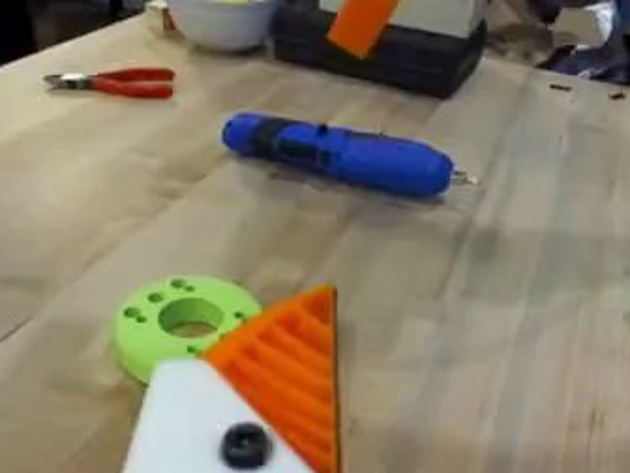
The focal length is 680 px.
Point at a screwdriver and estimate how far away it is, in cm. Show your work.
Position in the image: (398, 166)
Edge pixels: (224, 133), (475, 180)
Span in pixels = sqrt((475 - 224)**2 + (180 - 133)**2) = 255 px
Actual span ~ 23.2 cm
Distance = focal length * actual span / span in pixels = 680 * 23.2 / 255 = 61.9 cm
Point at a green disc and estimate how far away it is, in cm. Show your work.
Position in the image: (173, 318)
Edge pixels: (117, 348), (239, 285)
Span in pixels = sqrt((239 - 117)**2 + (348 - 285)**2) = 137 px
Actual span ~ 8.5 cm
Distance = focal length * actual span / span in pixels = 680 * 8.5 / 137 = 42.2 cm
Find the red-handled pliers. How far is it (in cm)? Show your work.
Position in the image: (143, 83)
Edge pixels: (47, 83), (171, 83)
Span in pixels = 171 - 47 = 124 px
Actual span ~ 12.7 cm
Distance = focal length * actual span / span in pixels = 680 * 12.7 / 124 = 69.6 cm
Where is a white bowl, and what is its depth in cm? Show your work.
Position in the image: (222, 25)
Edge pixels: (169, 10), (276, 10)
Span in pixels = 276 - 169 = 107 px
Actual span ~ 12.6 cm
Distance = focal length * actual span / span in pixels = 680 * 12.6 / 107 = 80.1 cm
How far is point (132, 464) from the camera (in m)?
0.127
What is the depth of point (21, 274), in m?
0.456
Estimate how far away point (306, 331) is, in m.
0.171
